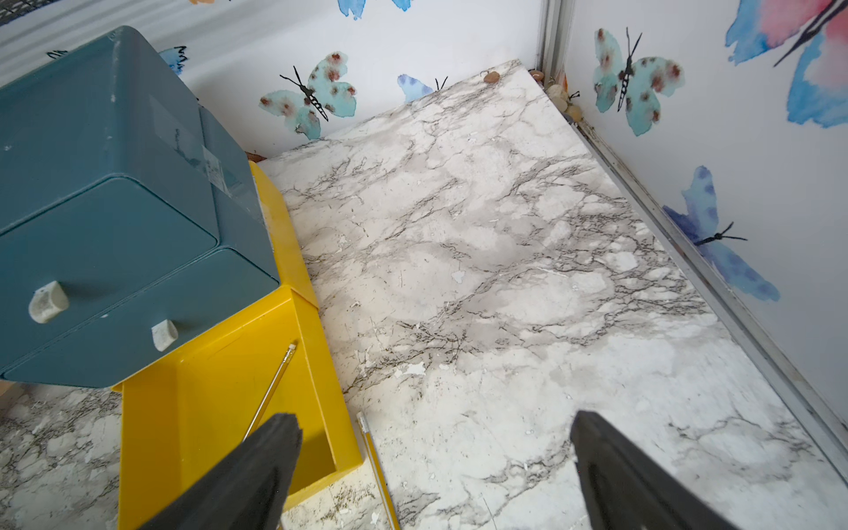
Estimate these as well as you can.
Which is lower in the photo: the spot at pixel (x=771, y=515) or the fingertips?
In the photo, the spot at pixel (x=771, y=515) appears lower than the fingertips.
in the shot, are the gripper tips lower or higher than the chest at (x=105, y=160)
The gripper tips are lower in the shot.
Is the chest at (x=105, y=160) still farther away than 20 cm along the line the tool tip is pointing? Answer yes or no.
no
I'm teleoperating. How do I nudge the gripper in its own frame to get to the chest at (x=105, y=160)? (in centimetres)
The fingertips will meet the chest at (x=105, y=160) after a gripper-frame move of 18.2 cm to the left, 6.2 cm up and 10.9 cm forward.
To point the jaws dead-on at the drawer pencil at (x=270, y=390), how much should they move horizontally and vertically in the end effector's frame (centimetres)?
You'd move 17.0 cm to the left and 16.9 cm down.
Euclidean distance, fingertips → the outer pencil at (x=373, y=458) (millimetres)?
Estimated at 224 mm.
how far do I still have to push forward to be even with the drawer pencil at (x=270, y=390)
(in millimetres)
165 mm forward.
